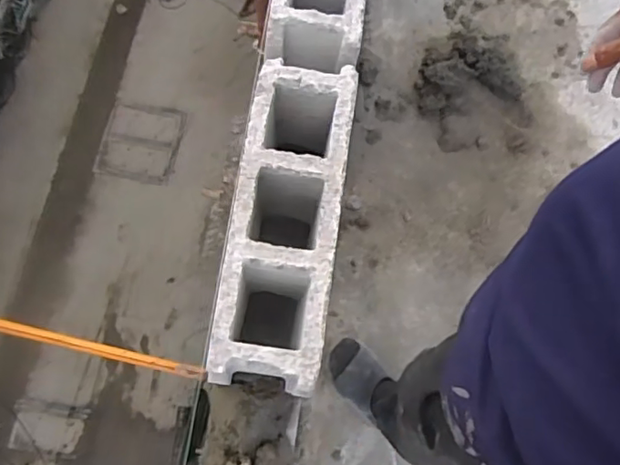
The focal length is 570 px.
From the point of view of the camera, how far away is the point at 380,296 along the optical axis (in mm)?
1277

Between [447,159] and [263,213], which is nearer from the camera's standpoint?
[263,213]

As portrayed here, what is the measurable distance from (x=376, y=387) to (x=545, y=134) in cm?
74.3

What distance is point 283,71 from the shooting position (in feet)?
2.249

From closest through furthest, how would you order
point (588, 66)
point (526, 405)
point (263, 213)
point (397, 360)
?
point (526, 405) < point (588, 66) < point (263, 213) < point (397, 360)

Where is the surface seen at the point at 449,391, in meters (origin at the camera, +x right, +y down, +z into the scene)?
(0.117, 0.133, 0.485)

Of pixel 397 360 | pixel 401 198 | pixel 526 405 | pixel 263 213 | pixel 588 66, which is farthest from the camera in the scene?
pixel 401 198

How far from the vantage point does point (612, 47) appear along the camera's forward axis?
548 mm

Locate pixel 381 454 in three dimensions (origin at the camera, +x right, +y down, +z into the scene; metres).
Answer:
(0.148, 0.460, 1.191)

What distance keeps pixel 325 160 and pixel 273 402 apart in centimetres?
31.3

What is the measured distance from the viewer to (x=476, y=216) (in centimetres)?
133.7

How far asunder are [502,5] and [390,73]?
36.9 centimetres

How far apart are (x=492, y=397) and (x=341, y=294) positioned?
0.862 meters

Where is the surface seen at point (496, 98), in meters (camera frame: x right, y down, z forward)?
(0.448, -0.323, 1.396)

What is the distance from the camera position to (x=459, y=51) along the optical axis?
1.416m

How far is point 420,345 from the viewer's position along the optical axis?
1257 mm

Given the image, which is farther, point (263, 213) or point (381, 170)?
point (381, 170)

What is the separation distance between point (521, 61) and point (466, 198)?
385 mm

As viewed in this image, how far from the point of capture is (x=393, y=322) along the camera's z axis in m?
1.266

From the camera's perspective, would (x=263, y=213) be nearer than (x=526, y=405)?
No

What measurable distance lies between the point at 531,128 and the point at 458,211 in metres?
0.281

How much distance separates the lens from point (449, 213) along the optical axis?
1.344m

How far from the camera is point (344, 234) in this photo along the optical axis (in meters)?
1.293
